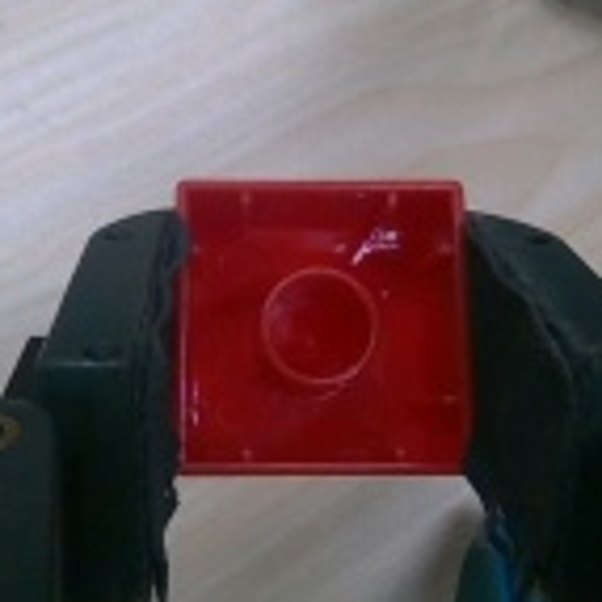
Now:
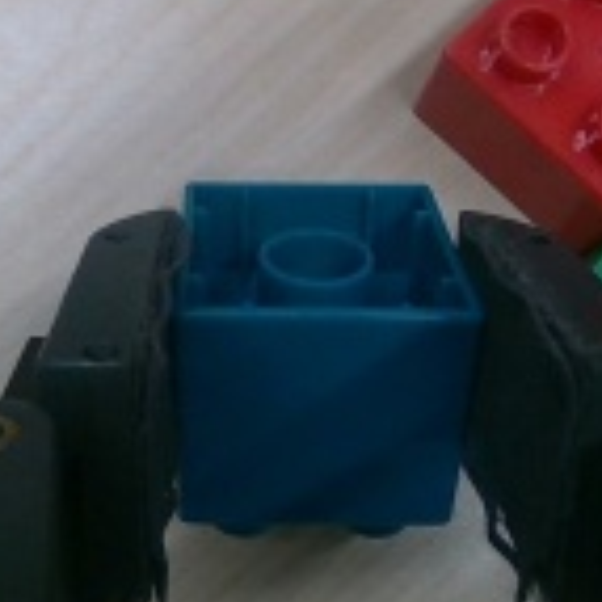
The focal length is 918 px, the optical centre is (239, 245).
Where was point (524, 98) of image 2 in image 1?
out of view
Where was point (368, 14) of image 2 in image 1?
hidden
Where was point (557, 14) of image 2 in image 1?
out of view
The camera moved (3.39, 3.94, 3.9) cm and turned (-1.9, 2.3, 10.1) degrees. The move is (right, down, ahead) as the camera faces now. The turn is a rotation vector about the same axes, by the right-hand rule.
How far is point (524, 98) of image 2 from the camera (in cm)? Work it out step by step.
Same point in image 1: out of view, so can't triangulate
Estimated depth ≈ 11.3 cm
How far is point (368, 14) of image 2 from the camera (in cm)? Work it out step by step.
Same point in image 1: hidden, so can't triangulate
Estimated depth ≈ 13.7 cm
